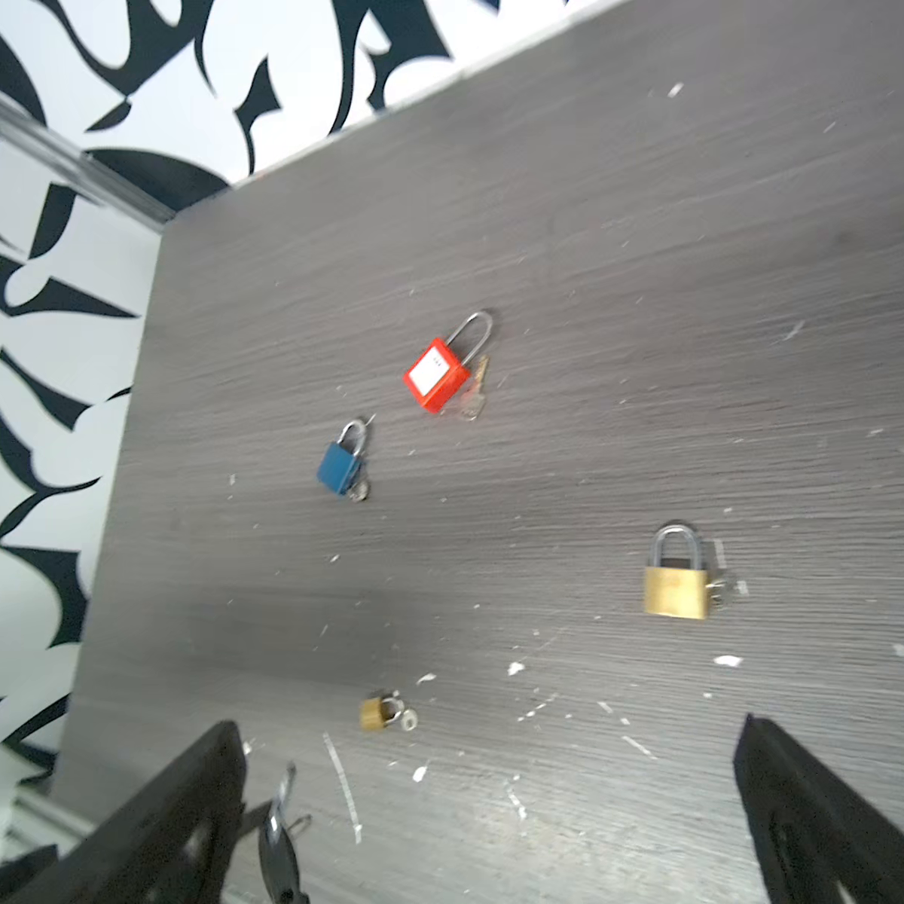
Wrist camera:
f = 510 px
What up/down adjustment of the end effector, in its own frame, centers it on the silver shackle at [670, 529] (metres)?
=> It's 0.095 metres down.
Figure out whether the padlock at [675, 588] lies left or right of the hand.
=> Going by the photo, right.
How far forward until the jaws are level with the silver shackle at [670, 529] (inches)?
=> Around 8.0 inches forward.
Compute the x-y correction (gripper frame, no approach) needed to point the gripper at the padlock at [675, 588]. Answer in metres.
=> Go 0.111 metres to the right and 0.117 metres down.
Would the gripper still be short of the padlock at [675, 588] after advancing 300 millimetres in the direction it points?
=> nope
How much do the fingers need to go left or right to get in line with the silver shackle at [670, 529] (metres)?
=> Looks like 0.114 metres to the right.
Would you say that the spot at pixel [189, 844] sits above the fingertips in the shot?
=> Nope.
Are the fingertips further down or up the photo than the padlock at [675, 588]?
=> The fingertips are further down in the photo.
